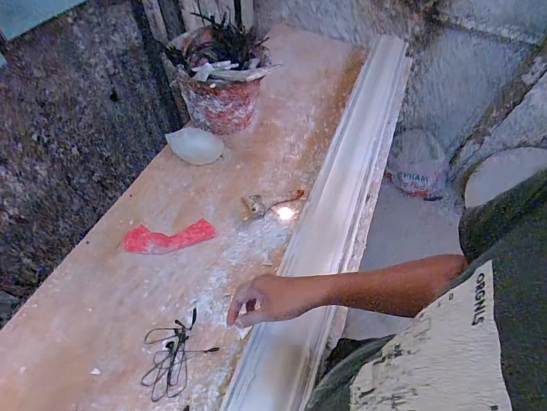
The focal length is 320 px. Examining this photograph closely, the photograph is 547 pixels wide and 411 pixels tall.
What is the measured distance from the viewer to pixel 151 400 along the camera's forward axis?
54.6 centimetres

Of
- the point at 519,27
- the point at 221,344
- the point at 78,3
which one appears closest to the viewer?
the point at 221,344

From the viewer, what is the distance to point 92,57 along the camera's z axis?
1.138 m

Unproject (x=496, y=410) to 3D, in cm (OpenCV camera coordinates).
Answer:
(13.2, 12.1, 18.7)

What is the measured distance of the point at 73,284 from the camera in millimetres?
664

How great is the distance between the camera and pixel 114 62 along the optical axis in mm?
1221

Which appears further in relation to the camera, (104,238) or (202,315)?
(104,238)

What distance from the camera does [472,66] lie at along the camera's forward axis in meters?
1.442

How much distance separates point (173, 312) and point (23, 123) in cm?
78.7

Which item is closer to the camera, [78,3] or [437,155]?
[78,3]

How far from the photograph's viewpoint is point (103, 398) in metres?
0.542

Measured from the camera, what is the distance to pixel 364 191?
2.715ft

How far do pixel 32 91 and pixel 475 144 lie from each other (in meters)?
1.952

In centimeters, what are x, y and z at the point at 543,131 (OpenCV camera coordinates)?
(121.2, -33.2, 142.0)

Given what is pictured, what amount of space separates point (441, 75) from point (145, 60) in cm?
135.5

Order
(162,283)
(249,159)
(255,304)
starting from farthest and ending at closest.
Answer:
(249,159)
(162,283)
(255,304)

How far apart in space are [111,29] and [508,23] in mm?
1513

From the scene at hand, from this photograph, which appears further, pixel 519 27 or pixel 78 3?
pixel 519 27

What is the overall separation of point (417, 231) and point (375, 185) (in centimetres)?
123.3

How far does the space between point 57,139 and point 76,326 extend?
0.777 meters

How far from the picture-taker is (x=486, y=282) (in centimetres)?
24.2

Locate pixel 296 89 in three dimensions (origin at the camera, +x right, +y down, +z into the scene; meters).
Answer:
(0.075, -0.369, 1.009)

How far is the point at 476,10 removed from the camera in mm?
1236
